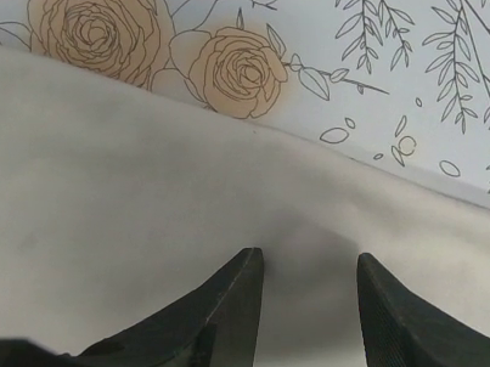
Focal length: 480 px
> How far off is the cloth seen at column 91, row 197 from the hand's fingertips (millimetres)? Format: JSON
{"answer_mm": 68}
